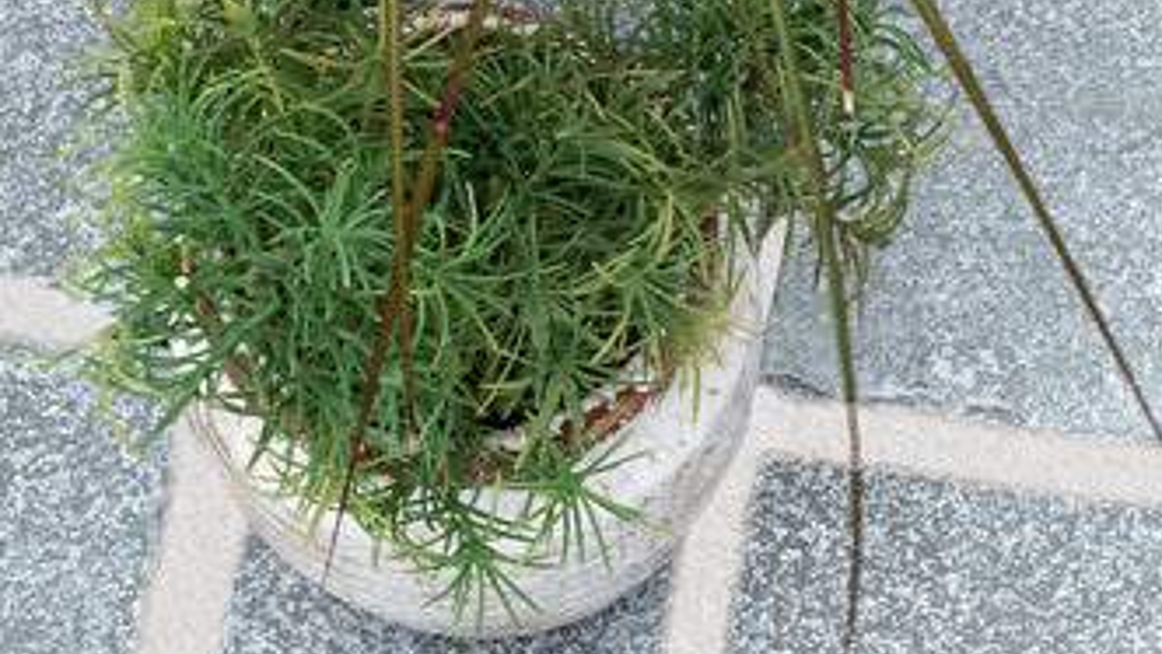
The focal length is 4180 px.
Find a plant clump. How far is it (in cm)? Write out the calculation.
Pixel: (509, 215)
Edges: (96, 222), (943, 138)
Size in the image = sqrt((943 - 96)^2 + (222 - 138)^2) = 851 px
Real size ≈ 25.3 cm
Depth = focal length * real size / size in the image = 4180 * 25.3 / 851 = 124.3 cm
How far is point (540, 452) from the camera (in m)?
1.25
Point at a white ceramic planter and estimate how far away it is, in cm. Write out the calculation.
Pixel: (628, 466)
Edges: (299, 571), (747, 417)
Size in the image = sqrt((747 - 299)^2 + (571 - 417)^2) = 474 px
Real size ≈ 15.0 cm
Depth = focal length * real size / size in the image = 4180 * 15.0 / 474 = 132.3 cm
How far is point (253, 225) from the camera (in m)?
1.22
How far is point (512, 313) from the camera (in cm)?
123.3
